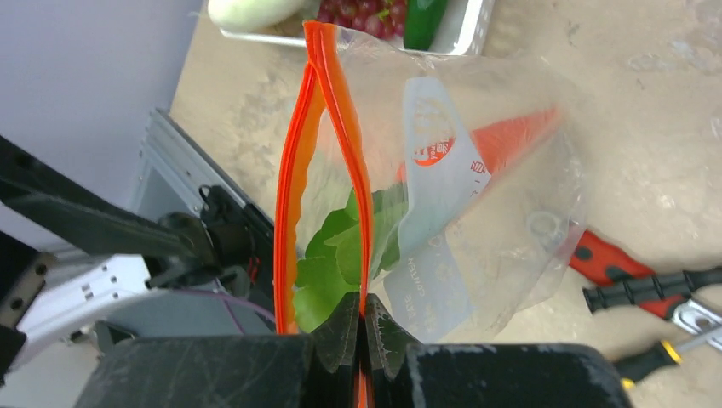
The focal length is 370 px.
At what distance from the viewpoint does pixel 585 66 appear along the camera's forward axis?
1.034ft

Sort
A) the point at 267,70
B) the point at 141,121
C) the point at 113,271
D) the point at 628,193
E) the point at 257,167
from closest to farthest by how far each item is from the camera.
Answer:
the point at 628,193
the point at 113,271
the point at 267,70
the point at 257,167
the point at 141,121

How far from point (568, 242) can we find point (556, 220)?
22 millimetres

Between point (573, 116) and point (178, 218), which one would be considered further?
point (178, 218)

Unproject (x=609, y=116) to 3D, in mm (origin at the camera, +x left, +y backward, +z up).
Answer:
(-205, -310, 79)

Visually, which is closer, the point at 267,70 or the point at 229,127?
the point at 267,70

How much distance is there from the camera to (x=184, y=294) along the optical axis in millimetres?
653

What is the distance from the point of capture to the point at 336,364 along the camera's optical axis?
72mm

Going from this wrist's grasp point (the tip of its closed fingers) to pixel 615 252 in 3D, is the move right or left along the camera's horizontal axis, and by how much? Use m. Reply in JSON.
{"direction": "right", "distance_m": 0.212}

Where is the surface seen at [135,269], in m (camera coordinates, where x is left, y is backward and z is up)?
(0.264, -0.418, -0.070)

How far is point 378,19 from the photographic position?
367 millimetres

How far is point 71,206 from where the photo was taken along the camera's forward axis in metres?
0.172

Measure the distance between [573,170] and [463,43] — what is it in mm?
147

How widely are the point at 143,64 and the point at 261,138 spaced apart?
0.801 feet

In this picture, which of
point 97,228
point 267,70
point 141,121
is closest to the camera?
point 97,228

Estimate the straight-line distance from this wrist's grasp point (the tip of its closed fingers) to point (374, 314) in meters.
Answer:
0.037

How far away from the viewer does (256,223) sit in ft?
1.746

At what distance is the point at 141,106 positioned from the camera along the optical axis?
2.031ft

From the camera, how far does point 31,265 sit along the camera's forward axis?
0.196m

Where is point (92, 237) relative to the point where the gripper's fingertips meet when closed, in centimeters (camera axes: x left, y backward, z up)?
(14.3, -4.6, 2.1)

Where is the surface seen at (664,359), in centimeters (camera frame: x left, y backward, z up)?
(-24.0, -29.5, -12.2)

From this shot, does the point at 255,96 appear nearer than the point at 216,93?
Yes

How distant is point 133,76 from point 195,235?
0.317m

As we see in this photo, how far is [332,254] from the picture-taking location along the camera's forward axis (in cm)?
13.5

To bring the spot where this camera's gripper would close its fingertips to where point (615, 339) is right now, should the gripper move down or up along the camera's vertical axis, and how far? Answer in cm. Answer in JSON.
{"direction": "down", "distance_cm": 8.2}

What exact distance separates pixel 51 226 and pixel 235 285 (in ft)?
1.329

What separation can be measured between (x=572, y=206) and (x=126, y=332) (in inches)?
33.69
